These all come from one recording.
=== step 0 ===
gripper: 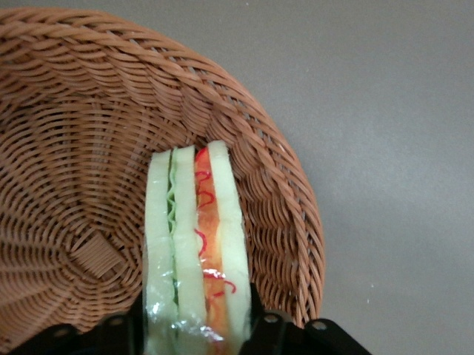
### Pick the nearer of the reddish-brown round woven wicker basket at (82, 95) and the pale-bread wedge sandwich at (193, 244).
the pale-bread wedge sandwich

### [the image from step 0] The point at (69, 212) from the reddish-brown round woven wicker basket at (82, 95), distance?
approximately 82 millimeters

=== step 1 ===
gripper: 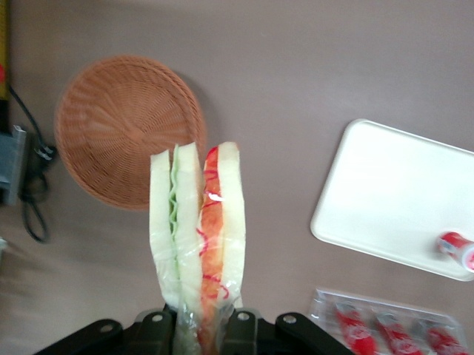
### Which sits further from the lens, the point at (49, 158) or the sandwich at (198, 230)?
the point at (49, 158)

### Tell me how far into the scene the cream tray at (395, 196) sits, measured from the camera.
approximately 599 millimeters

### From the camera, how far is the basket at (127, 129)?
approximately 580 millimeters

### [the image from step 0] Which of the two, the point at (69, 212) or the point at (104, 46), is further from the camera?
the point at (69, 212)

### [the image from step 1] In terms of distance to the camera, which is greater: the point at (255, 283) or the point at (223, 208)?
the point at (255, 283)

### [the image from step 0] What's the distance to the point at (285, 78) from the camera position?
approximately 207 millimeters

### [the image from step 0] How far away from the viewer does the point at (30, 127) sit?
approximately 182 millimeters

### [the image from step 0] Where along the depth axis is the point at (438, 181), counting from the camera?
approximately 224 millimeters

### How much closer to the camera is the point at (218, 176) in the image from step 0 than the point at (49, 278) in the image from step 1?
520 millimeters

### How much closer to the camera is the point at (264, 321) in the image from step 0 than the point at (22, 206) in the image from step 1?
538 millimeters

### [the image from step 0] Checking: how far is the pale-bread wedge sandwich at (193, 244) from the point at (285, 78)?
approximately 136 millimeters

